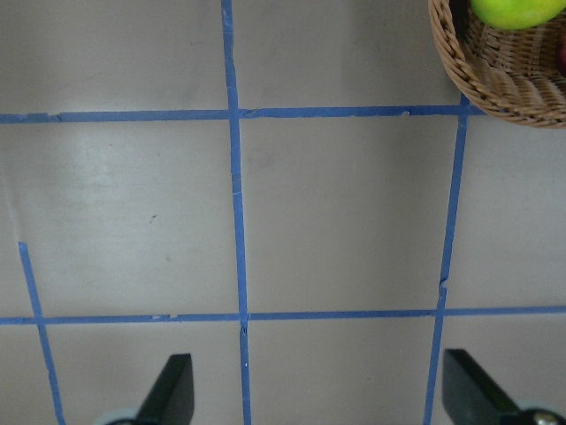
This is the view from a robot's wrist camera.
Prompt: Compute the depth of the point at (x=480, y=261) in camera coordinates.
1: 4.2 inches
2: 8.9 inches
3: 18.9 inches
4: 2.0 inches
Response: 3

Prompt: If I'm looking through this camera, how far away is the point at (x=241, y=188)?
1: 9.9 inches
2: 55.8 inches
3: 31.3 inches
4: 17.6 inches
Response: 4

Prompt: Tell which is farther away: the point at (x=8, y=360) or the point at (x=277, y=15).
1: the point at (x=8, y=360)
2: the point at (x=277, y=15)
Response: 1

